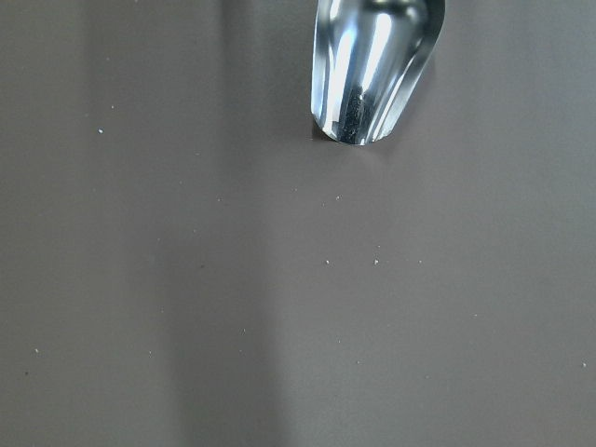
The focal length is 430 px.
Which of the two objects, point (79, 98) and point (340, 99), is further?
point (79, 98)

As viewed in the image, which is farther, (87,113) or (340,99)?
(87,113)

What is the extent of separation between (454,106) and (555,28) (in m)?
0.11

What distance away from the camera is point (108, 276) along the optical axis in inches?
14.55

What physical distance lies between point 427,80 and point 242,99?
0.519 feet

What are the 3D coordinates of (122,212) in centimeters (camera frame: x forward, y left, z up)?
(37.1, 15.2, 0.8)

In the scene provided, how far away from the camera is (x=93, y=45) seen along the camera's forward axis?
1.232 feet

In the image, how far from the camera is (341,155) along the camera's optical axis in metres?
0.36

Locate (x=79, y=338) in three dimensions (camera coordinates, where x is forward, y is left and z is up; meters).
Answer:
(0.369, 0.188, -0.100)

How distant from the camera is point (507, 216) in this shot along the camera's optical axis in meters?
0.36

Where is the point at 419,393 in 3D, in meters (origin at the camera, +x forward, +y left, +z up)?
(0.358, -0.100, -0.142)

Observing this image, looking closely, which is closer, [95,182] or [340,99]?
[340,99]

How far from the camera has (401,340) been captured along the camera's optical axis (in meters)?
0.36

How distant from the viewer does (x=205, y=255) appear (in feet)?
1.20

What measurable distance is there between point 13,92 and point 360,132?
0.30 meters

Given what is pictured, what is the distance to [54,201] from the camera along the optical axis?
373 mm

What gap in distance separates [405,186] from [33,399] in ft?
1.21

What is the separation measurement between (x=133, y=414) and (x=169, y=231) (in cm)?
15.9

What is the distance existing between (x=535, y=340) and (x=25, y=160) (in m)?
0.46

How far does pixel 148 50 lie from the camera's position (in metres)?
0.37

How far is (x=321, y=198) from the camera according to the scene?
36.5cm
